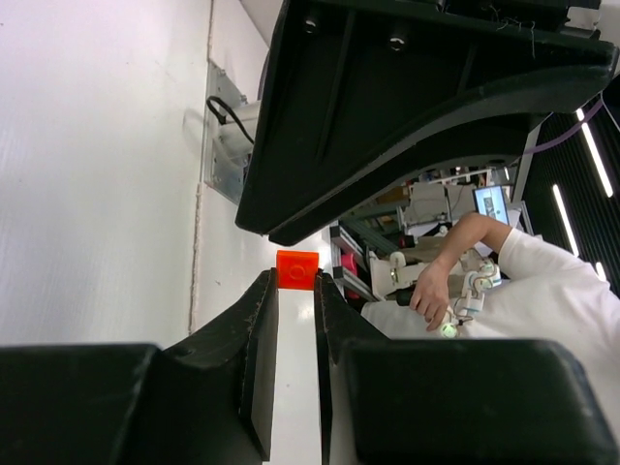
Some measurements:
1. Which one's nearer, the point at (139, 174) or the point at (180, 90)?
the point at (139, 174)
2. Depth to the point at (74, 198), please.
around 308 mm
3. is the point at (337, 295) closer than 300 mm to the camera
yes
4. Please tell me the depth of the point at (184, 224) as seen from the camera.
around 434 mm
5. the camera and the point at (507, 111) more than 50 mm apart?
yes
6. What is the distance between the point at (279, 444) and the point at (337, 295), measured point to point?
around 508 mm
